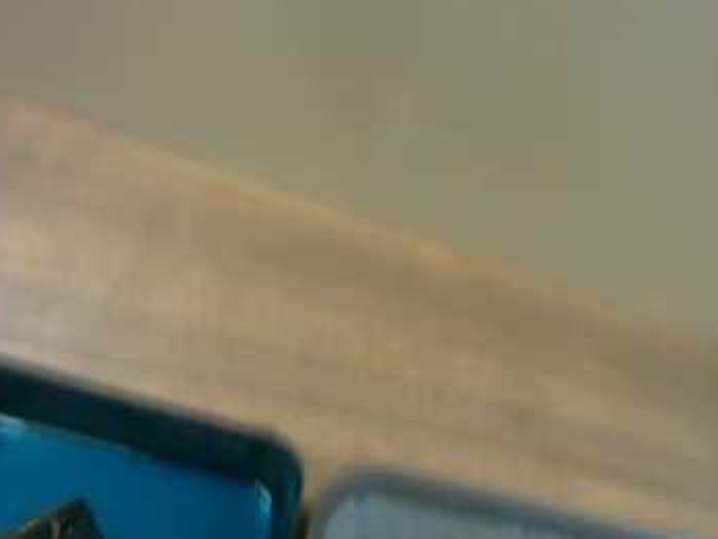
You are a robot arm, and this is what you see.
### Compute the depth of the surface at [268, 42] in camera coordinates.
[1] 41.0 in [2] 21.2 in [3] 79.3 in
2

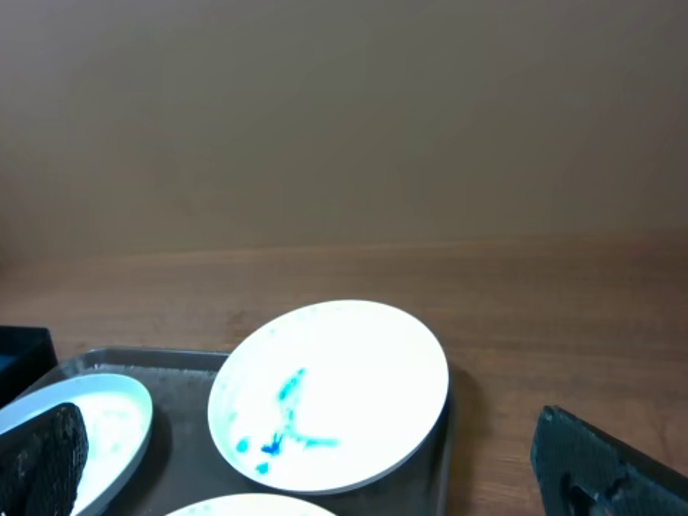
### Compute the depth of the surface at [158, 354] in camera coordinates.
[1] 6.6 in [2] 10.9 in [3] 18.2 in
3

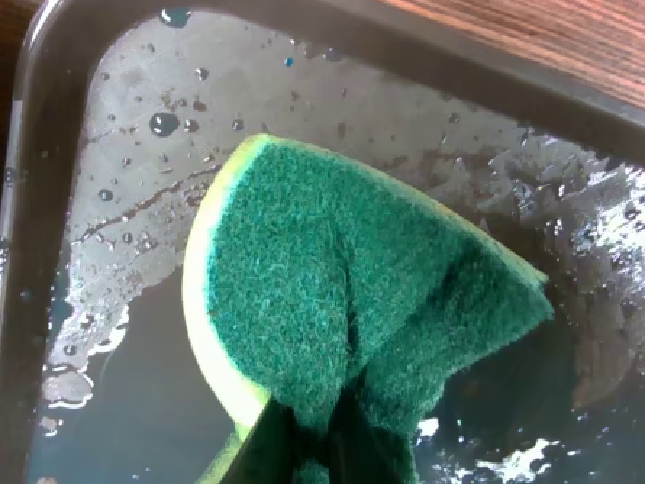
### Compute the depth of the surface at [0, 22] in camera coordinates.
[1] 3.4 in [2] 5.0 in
2

